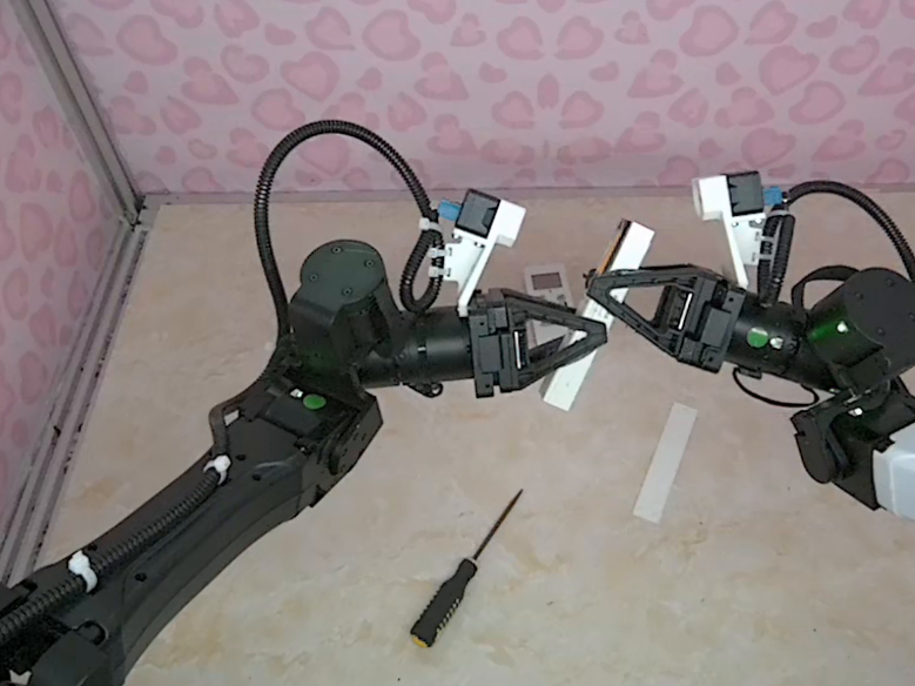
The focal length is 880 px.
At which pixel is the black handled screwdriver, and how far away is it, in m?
(445, 604), 0.854 m
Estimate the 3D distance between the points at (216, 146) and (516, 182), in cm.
41.4
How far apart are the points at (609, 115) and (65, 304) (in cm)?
74.4
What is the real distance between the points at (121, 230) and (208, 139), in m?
0.20
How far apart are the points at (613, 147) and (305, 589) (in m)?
0.69
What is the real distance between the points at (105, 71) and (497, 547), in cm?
74.8
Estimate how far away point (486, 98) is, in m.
1.14
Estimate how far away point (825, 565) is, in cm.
90.5
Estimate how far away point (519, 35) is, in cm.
107.7
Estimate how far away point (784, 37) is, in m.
1.08
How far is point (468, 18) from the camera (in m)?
1.06
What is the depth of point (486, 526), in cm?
92.1
